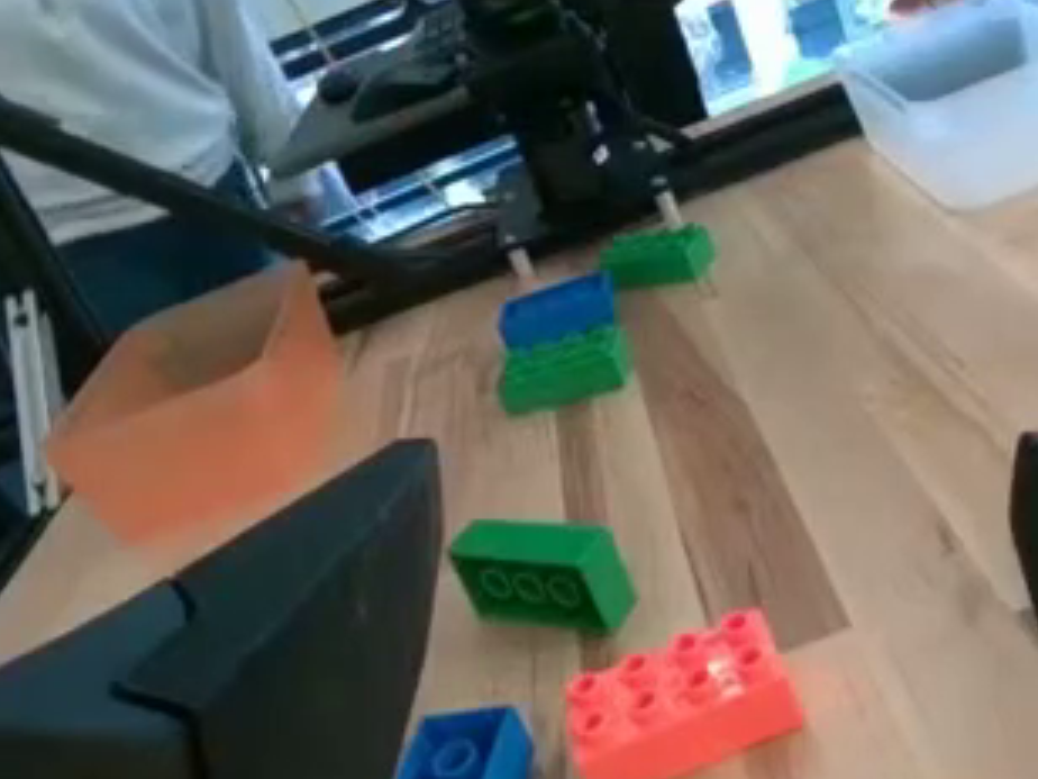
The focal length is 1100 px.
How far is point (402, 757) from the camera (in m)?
0.326
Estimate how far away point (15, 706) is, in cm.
5.9
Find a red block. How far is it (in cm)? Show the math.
Pixel: (692, 699)
Opposite edges: (571, 750), (783, 663)
Span in pixels = sqrt((783 - 571)**2 + (750 - 663)**2) = 229 px
True span ~ 6.5 cm
Distance from the camera = focal length * true span / span in pixels = 1100 * 6.5 / 229 = 31.2 cm
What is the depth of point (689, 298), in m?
0.614
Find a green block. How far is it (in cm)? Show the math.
Pixel: (540, 571)
Opposite edges: (536, 622), (548, 525)
Span in pixels = sqrt((548 - 536)**2 + (622 - 525)**2) = 98 px
True span ~ 3.6 cm
Distance from the camera = focal length * true span / span in pixels = 1100 * 3.6 / 98 = 40.4 cm
